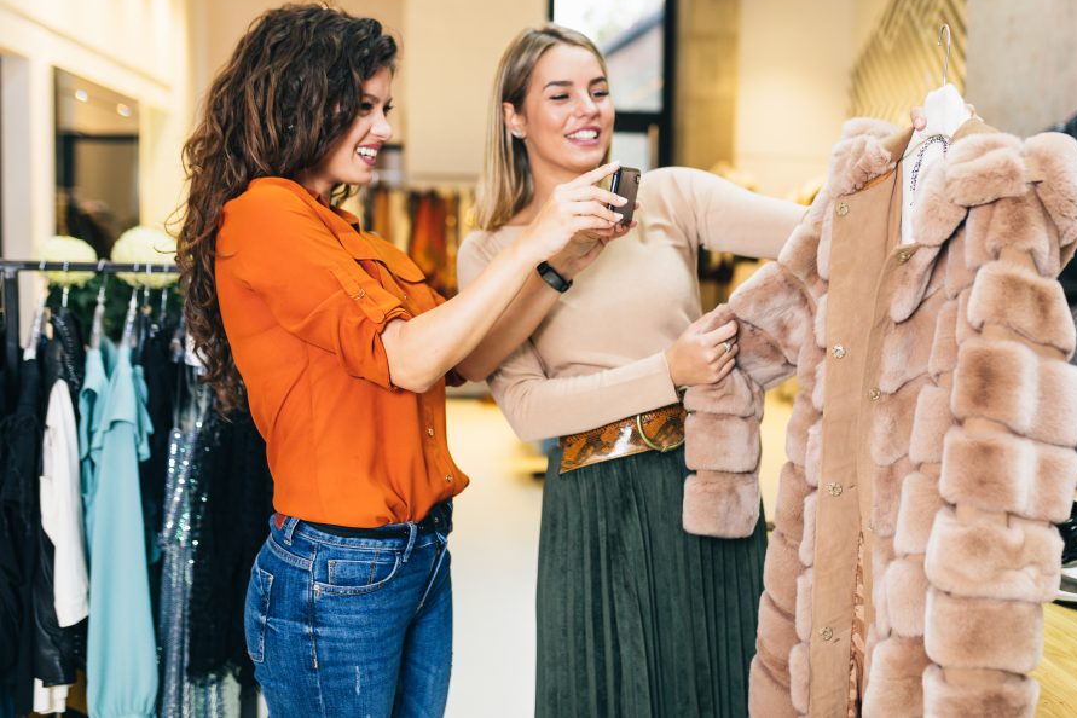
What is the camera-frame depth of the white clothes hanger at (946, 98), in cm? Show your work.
Edges: (949, 26), (920, 132)
Actual size across the view ≈ 16.4 cm
Size in pixels = sqrt((949 - 920)^2 + (132 - 26)^2) = 110 px
Focal length ≈ 900 px
Distance = focal length * actual size / size in pixels = 900 * 16.4 / 110 = 134.2 cm
